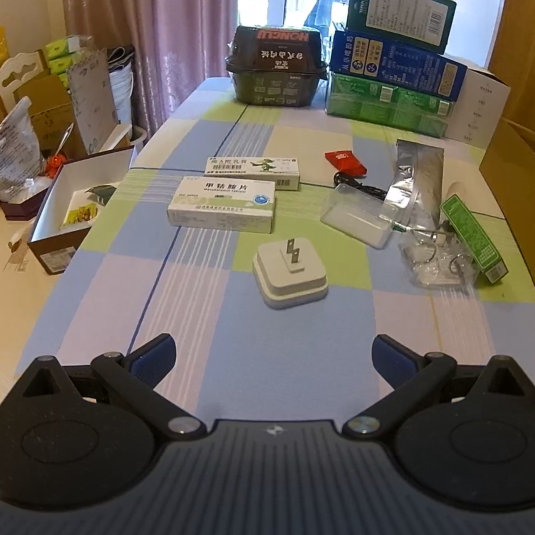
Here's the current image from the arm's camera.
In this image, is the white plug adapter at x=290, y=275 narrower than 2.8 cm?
No
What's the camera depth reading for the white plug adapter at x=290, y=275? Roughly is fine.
28 cm
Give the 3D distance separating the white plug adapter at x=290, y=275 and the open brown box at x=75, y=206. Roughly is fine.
78 cm
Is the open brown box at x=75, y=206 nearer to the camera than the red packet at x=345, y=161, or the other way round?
The red packet
